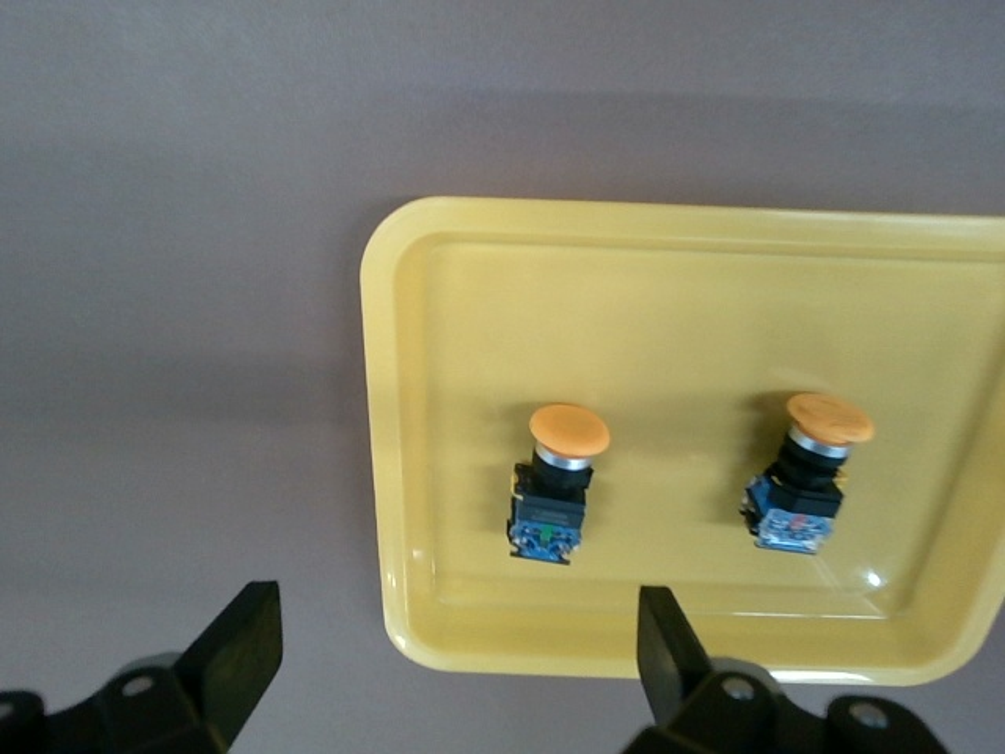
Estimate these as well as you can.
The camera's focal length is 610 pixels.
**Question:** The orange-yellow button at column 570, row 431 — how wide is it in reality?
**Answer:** Around 0.038 metres

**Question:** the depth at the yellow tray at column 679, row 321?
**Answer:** Around 0.291 metres

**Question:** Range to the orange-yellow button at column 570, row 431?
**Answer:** Around 0.291 metres

